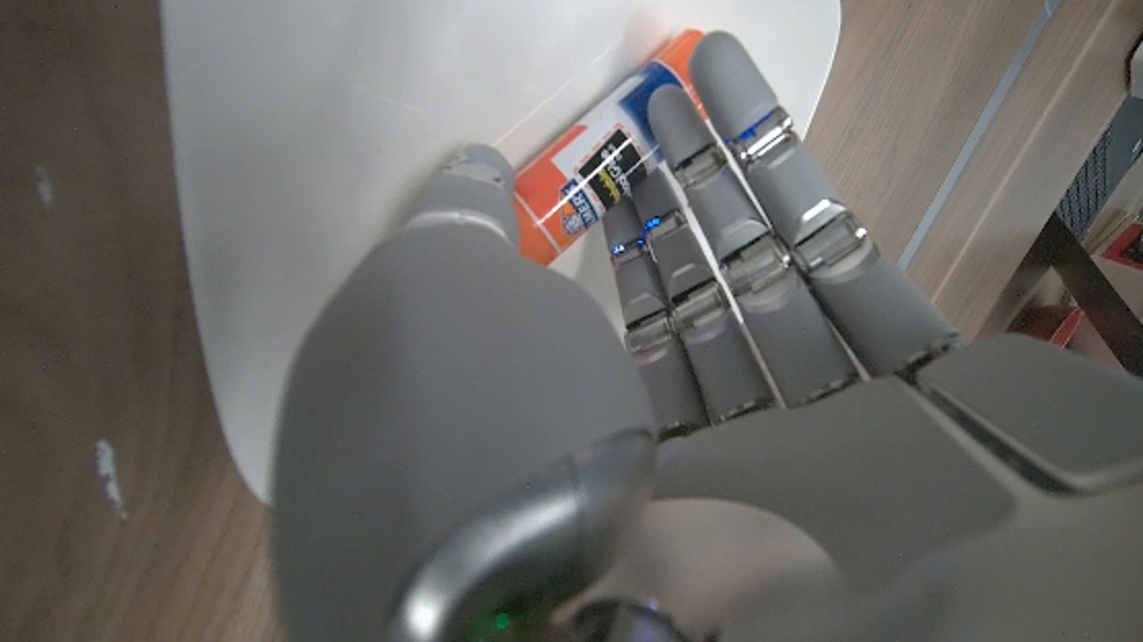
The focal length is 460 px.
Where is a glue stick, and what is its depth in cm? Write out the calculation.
Location: (596, 161)
Opposite edges: (585, 113), (640, 177)
Span in the image = sqrt((640 - 585)^2 + (177 - 113)^2) = 84 px
Actual span: about 2.6 cm
Depth = focal length * actual span / span in the image = 460 * 2.6 / 84 = 14.2 cm
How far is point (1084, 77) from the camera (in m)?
0.358
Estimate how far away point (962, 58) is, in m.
0.264
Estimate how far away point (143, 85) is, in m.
0.103
